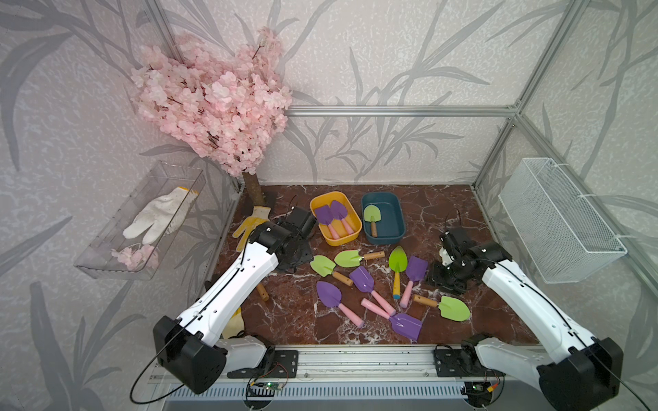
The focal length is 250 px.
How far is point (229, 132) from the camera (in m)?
0.769
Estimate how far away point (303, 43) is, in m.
0.810
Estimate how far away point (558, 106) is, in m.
0.812
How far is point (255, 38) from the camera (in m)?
0.798
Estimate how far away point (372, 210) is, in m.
1.118
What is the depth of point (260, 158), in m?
0.943
